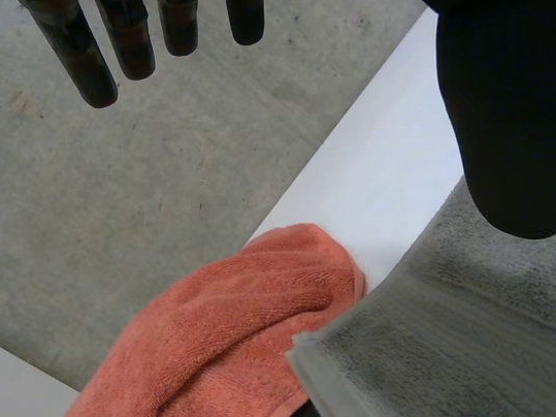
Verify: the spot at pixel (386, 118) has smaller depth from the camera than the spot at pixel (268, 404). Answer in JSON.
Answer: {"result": false}
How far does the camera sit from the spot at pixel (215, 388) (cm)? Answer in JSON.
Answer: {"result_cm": 27.1}
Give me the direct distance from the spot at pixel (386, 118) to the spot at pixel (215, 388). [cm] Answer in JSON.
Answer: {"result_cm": 38.9}
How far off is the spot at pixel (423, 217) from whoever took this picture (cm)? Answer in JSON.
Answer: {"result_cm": 32.5}
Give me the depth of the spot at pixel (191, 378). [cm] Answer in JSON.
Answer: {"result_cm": 28.3}
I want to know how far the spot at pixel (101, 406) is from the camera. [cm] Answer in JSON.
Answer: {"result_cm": 29.1}
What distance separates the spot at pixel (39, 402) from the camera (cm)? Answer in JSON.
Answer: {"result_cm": 58.8}
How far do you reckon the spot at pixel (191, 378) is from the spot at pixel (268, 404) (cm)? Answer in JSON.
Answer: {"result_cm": 6.4}
